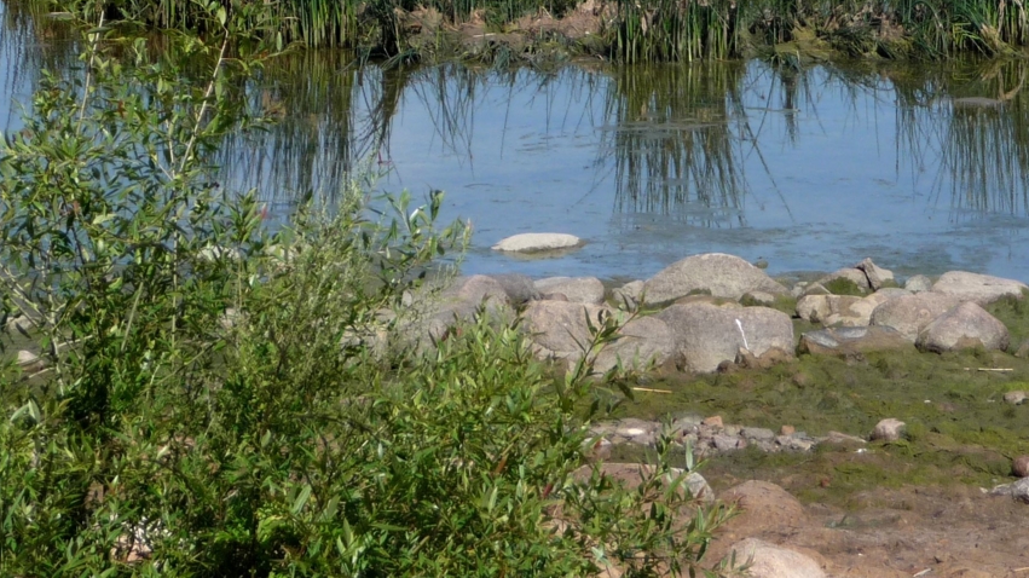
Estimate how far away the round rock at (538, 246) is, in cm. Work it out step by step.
Endpoints: (493, 245), (582, 245)
Physical size: about 36.4 cm
Apparent size = 582 - 493 = 89 px
Focal length: about 4020 px
Distance = focal length * physical size / apparent size = 4020 * 36.4 / 89 = 1644.1 cm
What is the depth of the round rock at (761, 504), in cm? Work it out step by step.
Endpoints: (722, 501), (798, 501)
Physical size: about 19.9 cm
Apparent size = 798 - 722 = 76 px
Distance = focal length * physical size / apparent size = 4020 * 19.9 / 76 = 1052.6 cm
